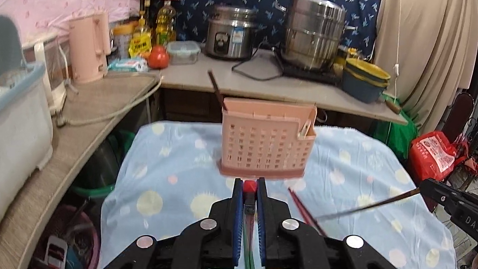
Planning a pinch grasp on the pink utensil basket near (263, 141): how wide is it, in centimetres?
Roughly 17.8 cm.
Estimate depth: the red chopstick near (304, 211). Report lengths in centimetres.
I'd say 36.5 cm.
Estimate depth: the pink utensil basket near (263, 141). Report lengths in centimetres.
Its depth is about 37.9 cm.
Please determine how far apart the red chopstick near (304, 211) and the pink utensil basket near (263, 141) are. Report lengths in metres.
Close to 0.157 m.
